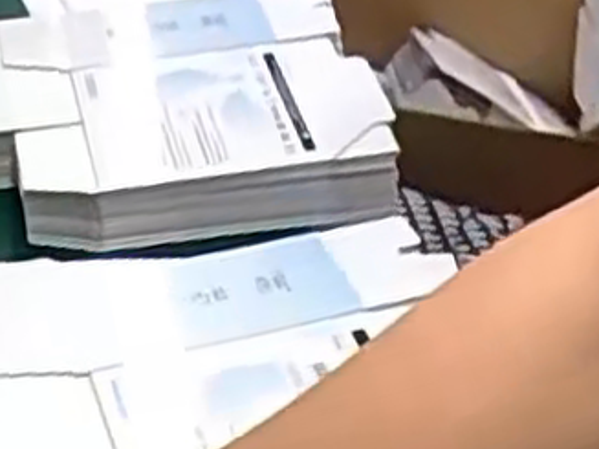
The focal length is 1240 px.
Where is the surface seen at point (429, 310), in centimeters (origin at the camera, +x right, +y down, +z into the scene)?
(4.5, 3.0, 43.9)

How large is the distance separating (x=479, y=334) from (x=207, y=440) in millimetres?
336

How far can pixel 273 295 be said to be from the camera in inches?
31.82

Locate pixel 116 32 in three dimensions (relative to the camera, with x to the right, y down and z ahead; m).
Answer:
(-0.163, -0.171, 1.088)

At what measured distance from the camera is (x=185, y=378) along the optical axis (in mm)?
751

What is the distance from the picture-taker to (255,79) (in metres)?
1.036

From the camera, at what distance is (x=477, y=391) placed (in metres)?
0.413

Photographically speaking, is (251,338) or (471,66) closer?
(251,338)

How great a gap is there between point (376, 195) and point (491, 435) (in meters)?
0.577

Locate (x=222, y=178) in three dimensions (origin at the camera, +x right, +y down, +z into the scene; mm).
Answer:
(-60, -35, 948)

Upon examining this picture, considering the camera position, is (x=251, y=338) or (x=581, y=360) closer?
(x=581, y=360)

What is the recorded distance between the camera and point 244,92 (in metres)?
1.029

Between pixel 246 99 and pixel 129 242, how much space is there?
15.7 centimetres

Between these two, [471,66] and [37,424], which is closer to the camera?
[37,424]

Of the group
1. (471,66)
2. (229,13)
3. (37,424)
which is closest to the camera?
(37,424)

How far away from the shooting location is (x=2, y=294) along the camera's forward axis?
0.790m

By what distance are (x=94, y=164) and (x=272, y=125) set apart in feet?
0.490

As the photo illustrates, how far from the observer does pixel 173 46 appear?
1066 mm

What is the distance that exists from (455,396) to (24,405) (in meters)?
0.374

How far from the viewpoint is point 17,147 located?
3.227ft

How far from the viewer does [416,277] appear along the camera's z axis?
83.1 centimetres

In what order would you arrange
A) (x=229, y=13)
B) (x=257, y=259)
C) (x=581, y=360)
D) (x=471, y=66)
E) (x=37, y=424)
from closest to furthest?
(x=581, y=360)
(x=37, y=424)
(x=257, y=259)
(x=229, y=13)
(x=471, y=66)

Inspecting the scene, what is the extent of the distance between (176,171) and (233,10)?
0.221 metres
